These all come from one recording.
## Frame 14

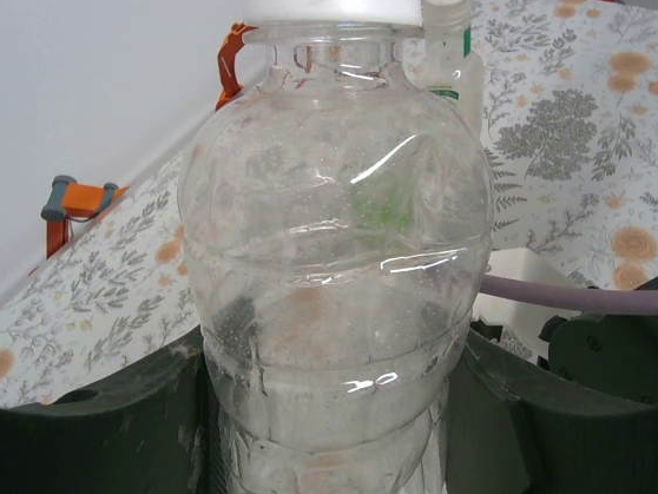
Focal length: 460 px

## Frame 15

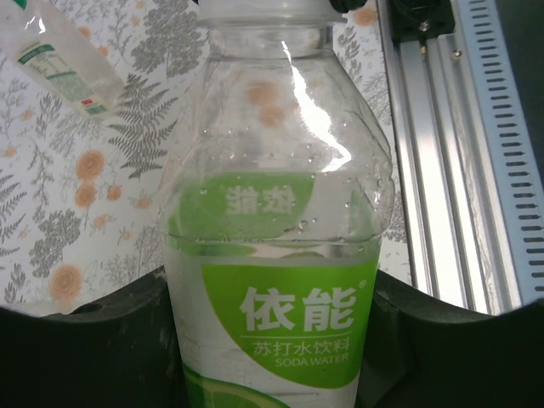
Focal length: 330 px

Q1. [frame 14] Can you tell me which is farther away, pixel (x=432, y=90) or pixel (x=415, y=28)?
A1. pixel (x=432, y=90)

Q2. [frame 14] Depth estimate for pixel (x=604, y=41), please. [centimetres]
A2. 61.0

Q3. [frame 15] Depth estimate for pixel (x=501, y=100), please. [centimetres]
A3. 35.5

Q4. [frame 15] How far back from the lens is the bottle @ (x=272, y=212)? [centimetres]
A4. 6.8

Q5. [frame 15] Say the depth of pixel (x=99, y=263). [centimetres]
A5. 38.0

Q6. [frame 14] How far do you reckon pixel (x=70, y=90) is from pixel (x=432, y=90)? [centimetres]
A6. 43.2

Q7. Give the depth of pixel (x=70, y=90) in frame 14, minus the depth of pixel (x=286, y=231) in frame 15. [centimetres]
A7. 49.5

